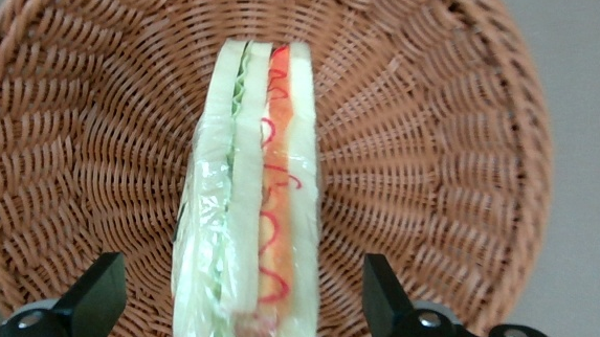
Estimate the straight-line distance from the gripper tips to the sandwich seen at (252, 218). about 2.5 centimetres
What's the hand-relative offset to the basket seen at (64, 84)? left 10.5 centimetres, up 6.7 centimetres and forward 7.2 centimetres
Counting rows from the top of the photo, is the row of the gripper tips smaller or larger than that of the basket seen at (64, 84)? larger
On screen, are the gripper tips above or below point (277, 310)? above
